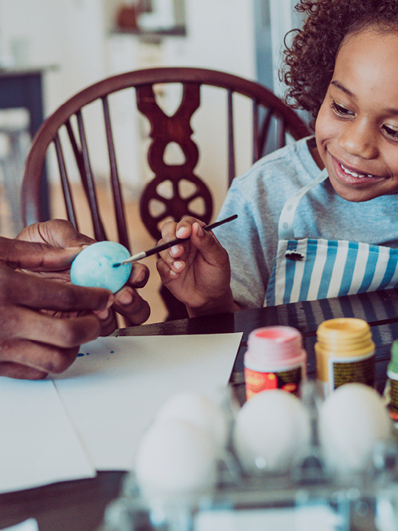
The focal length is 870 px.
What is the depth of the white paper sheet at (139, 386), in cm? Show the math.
Endpoints: (90, 456), (241, 332)
Real size ≈ 18.4 cm
Size in the image = √((241 - 90)² + (456 - 332)²) = 195 px
Distance from the camera = focal length × real size / size in the image = 870 × 18.4 / 195 = 82.1 cm
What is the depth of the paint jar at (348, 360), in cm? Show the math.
Endpoints: (331, 319), (331, 391)
Real size ≈ 5.8 cm
Size in the image = 391 - 319 = 72 px
Distance from the camera = focal length × real size / size in the image = 870 × 5.8 / 72 = 70.1 cm
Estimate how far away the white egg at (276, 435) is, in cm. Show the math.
Endpoints: (272, 389), (272, 472)
Real size ≈ 5.3 cm
Size in the image = 472 - 389 = 83 px
Distance from the camera = focal length × real size / size in the image = 870 × 5.3 / 83 = 55.6 cm
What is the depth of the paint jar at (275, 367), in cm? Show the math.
Endpoints: (275, 325), (275, 389)
Real size ≈ 4.9 cm
Size in the image = 389 - 325 = 64 px
Distance from the camera = focal length × real size / size in the image = 870 × 4.9 / 64 = 66.6 cm
